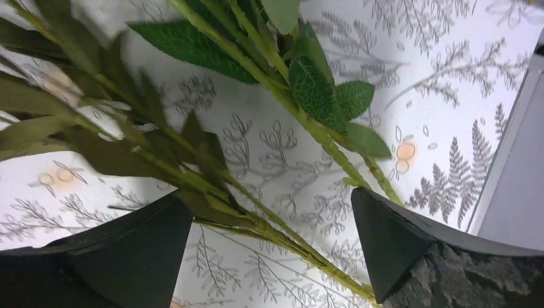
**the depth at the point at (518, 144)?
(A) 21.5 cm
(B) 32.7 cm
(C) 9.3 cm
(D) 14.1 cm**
(A)

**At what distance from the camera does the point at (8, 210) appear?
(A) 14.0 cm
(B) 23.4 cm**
(A)

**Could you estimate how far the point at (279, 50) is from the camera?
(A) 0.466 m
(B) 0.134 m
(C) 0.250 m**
(B)

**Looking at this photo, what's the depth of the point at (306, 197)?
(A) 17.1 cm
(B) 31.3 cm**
(A)

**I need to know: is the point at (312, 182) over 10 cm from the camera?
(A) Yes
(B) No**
(A)

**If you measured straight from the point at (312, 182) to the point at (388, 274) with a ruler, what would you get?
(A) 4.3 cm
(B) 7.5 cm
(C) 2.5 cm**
(B)

